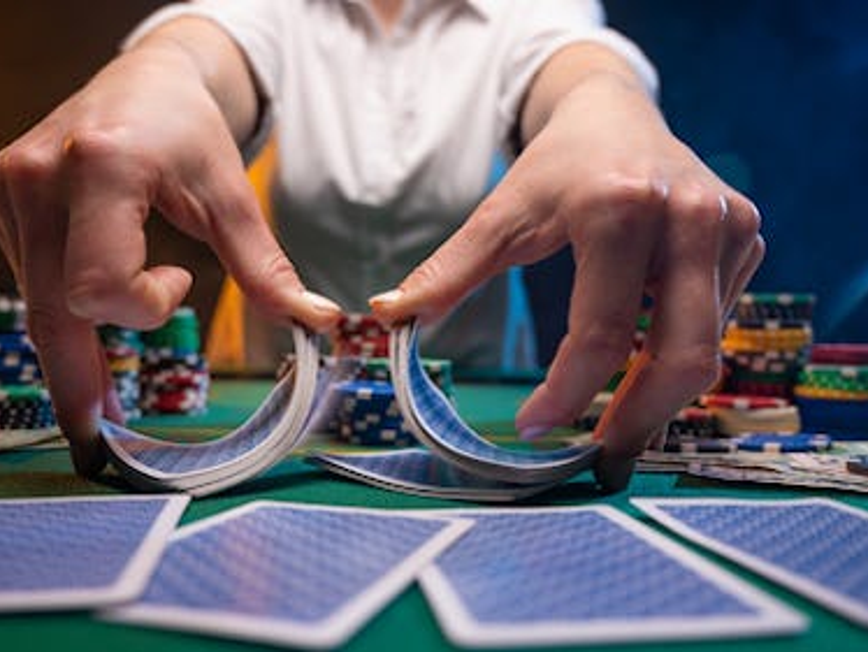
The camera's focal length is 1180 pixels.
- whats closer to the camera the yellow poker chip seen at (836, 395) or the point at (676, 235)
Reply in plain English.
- That's the point at (676, 235).
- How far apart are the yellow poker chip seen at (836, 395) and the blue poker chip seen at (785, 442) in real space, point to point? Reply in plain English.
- It's about 7.5 cm.
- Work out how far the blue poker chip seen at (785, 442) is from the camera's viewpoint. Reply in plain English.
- Around 42.4 cm.
